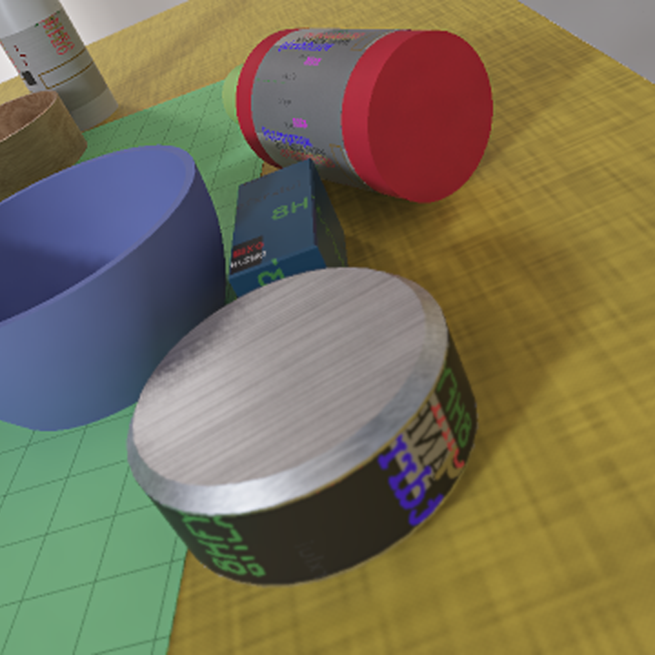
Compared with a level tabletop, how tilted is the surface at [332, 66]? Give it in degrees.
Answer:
28
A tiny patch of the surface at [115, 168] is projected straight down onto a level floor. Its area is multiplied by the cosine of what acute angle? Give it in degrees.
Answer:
88
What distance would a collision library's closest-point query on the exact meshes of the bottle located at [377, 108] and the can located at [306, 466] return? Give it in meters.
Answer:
0.06
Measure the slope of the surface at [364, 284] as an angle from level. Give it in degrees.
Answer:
0
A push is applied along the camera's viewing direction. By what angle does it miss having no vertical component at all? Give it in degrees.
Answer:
33
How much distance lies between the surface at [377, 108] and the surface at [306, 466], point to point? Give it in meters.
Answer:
0.15
